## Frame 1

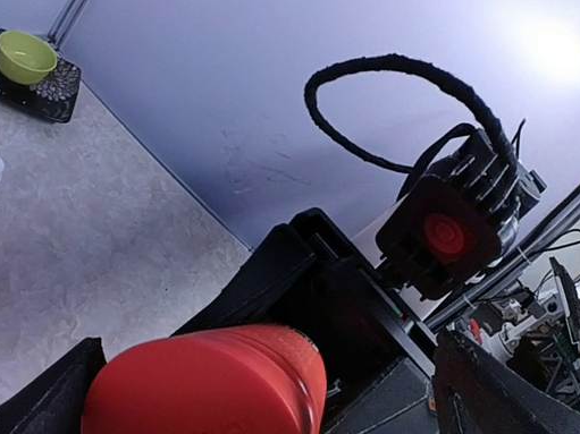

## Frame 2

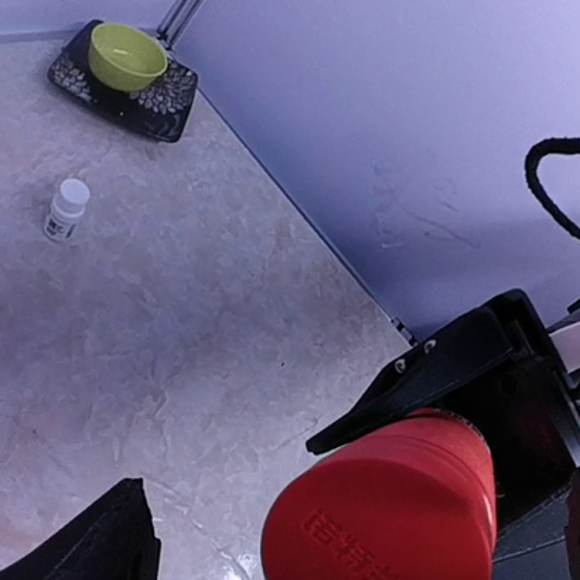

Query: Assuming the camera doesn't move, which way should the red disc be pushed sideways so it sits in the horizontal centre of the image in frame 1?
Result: left
